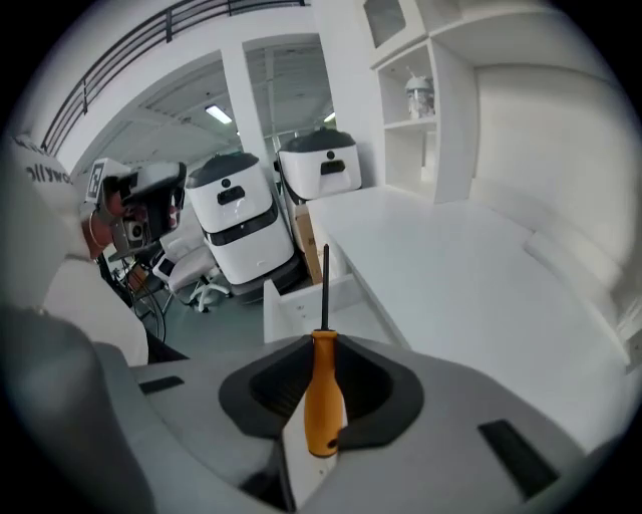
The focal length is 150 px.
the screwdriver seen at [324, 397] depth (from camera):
0.09 m.
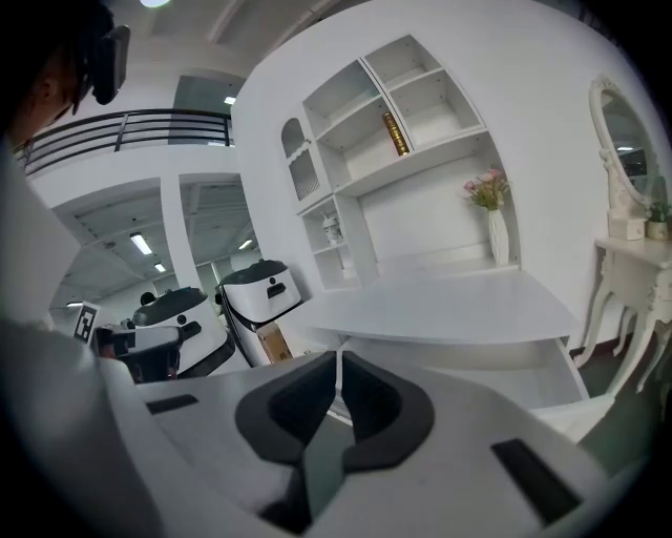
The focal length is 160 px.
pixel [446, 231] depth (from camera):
0.70 m.
